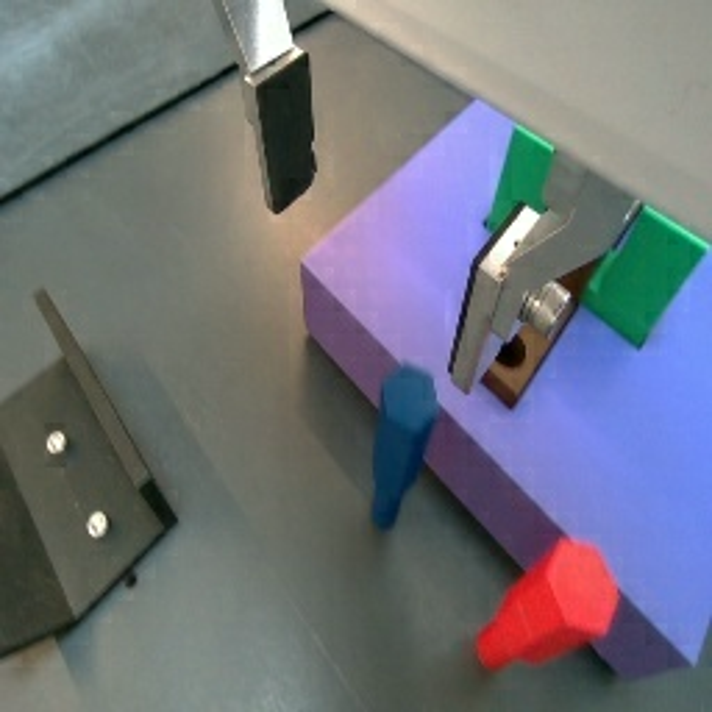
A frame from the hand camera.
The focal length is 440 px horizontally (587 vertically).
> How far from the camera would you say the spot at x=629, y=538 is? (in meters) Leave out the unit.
0.188
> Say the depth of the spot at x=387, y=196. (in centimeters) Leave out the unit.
28.1
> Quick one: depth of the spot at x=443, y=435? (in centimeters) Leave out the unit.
22.6
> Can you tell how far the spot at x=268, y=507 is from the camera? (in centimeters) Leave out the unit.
24.6
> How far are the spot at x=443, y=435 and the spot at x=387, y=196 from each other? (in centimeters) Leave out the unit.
12.4
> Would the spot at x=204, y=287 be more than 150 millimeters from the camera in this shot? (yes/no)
Yes
